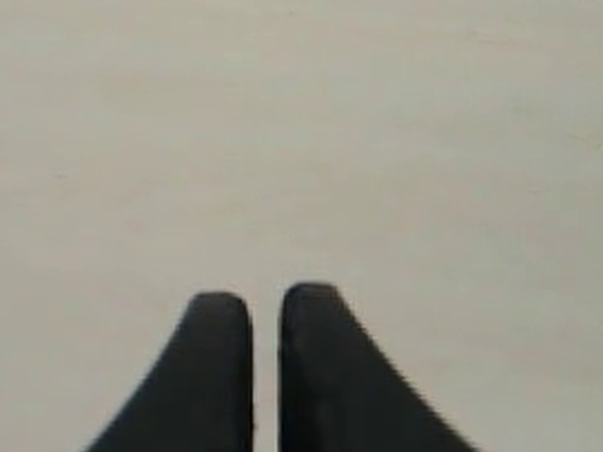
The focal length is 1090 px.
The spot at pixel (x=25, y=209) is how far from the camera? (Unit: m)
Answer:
About 0.411 meters.
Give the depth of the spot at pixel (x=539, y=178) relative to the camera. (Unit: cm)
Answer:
About 48.3 centimeters.
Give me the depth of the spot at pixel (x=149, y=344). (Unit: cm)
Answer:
About 37.0 centimeters.
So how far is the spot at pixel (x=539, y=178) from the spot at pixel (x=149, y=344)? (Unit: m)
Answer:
About 0.200 meters.
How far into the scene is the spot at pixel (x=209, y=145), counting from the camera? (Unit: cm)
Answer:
About 46.1 centimeters.
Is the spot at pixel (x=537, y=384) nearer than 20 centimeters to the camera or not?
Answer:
Nope.
